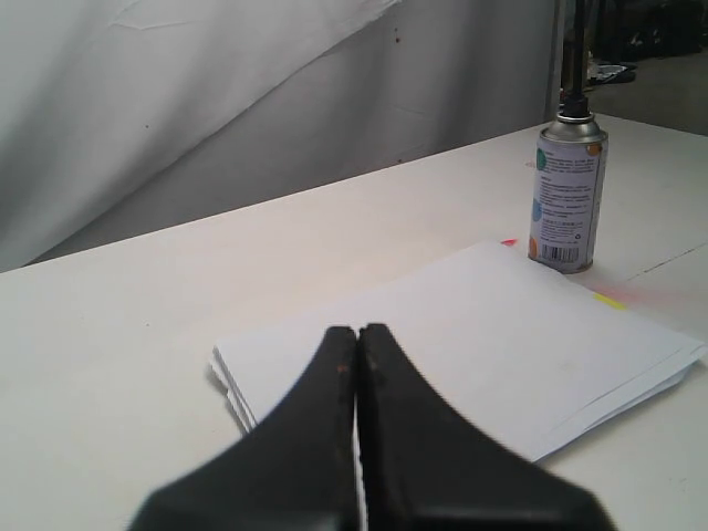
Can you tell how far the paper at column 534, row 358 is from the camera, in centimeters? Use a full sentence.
The z-distance from the camera to the paper at column 534, row 358 is 41.3cm.
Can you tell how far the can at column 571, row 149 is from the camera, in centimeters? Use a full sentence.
The z-distance from the camera to the can at column 571, row 149 is 48.0cm.
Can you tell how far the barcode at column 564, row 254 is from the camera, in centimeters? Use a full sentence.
The z-distance from the camera to the barcode at column 564, row 254 is 52.3cm.
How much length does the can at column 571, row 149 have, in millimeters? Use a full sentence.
End to end, the can at column 571, row 149 spans about 145mm.
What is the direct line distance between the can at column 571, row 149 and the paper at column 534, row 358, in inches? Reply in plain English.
Straight-line distance, the can at column 571, row 149 to the paper at column 534, row 358: 7.5in.
